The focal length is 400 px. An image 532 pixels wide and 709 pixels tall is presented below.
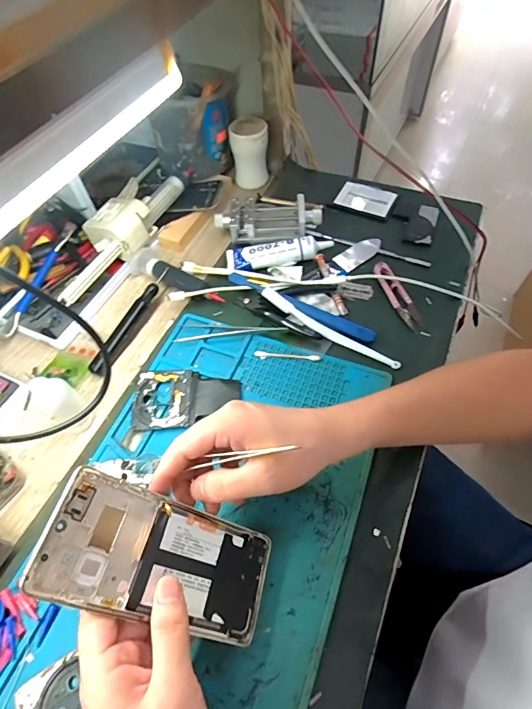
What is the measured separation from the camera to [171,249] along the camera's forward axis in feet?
1.81

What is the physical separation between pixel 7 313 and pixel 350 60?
3.564ft

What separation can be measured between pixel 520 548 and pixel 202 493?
47.2 centimetres

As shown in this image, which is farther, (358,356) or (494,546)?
(494,546)

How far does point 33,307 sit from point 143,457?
0.887 feet

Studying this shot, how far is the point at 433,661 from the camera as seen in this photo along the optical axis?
40.1cm

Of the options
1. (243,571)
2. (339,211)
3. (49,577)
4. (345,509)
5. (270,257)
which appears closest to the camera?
(49,577)

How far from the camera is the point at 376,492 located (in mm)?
355

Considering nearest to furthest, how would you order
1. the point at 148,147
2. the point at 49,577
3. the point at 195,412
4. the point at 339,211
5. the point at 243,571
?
the point at 49,577 → the point at 243,571 → the point at 195,412 → the point at 339,211 → the point at 148,147

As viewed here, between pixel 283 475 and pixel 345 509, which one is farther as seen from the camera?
pixel 345 509

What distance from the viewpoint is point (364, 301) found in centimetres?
47.9

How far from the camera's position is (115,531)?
0.857 ft

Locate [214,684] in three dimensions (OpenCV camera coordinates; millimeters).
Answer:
(-37, 237, 285)

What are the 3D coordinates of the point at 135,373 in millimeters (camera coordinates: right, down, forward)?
(-145, 21, 441)

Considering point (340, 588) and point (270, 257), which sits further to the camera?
point (270, 257)

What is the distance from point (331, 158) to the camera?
126.8cm

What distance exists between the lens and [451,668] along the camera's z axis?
0.36m

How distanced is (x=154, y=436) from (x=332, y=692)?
0.25 metres

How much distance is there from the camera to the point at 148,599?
25.6 centimetres

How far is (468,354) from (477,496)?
23.7 cm

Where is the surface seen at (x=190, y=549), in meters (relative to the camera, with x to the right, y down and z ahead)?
(-0.054, 0.138, 0.282)

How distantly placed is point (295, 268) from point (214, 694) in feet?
1.39

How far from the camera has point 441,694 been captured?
1.175 ft
